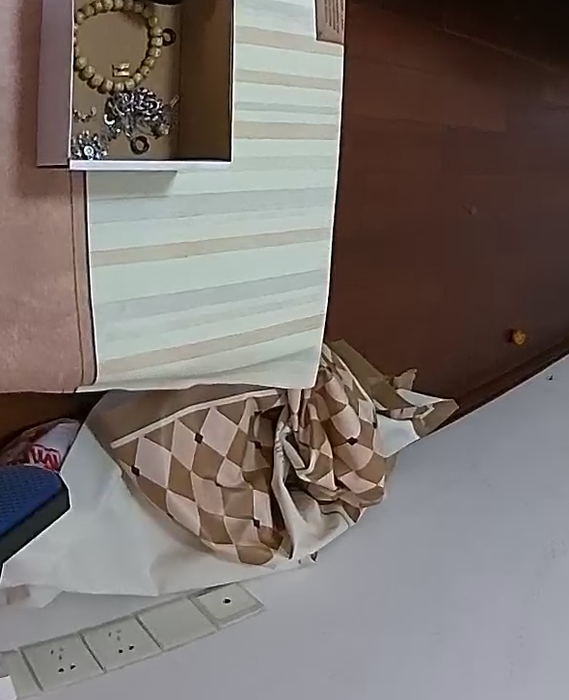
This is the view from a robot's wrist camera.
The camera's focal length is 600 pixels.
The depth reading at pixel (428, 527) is 105.9 cm.
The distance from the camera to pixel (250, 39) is 45.4 cm.
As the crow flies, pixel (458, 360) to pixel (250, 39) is 131.3 cm.
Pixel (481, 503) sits 112.9 cm from the camera.
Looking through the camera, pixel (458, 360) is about 162.7 cm away.
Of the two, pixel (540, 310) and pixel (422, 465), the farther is pixel (540, 310).
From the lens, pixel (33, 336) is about 40.2 cm away.
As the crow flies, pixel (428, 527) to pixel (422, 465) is 25.4 cm.
